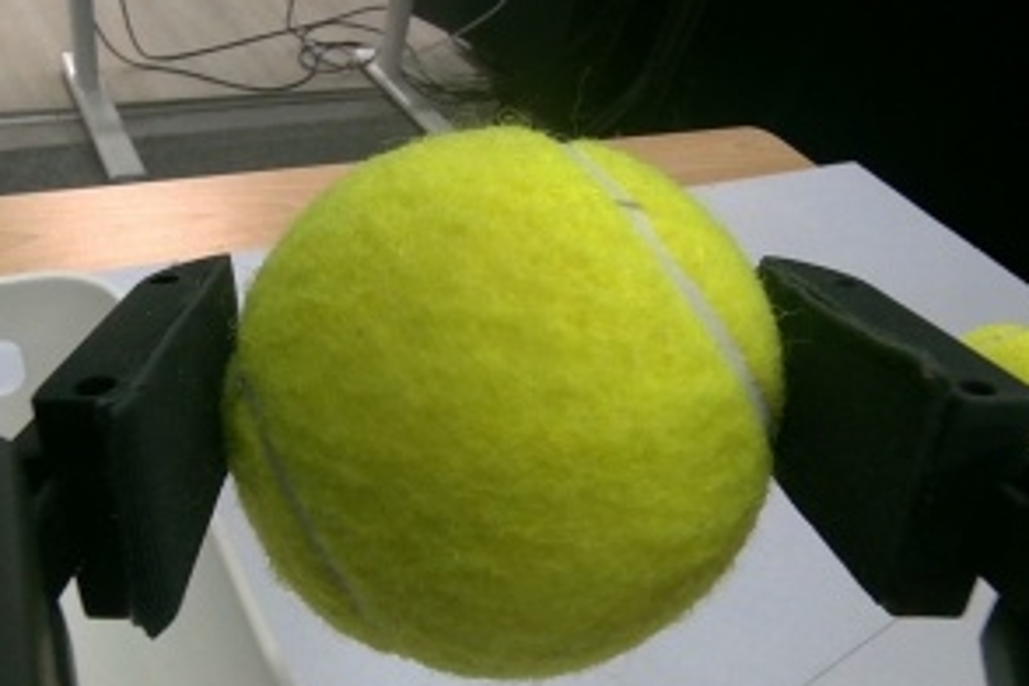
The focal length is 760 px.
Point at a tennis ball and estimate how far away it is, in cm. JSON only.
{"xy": [498, 390], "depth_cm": 7.4}
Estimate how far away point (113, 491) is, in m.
0.076
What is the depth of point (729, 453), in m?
0.081
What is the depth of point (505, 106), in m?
2.256
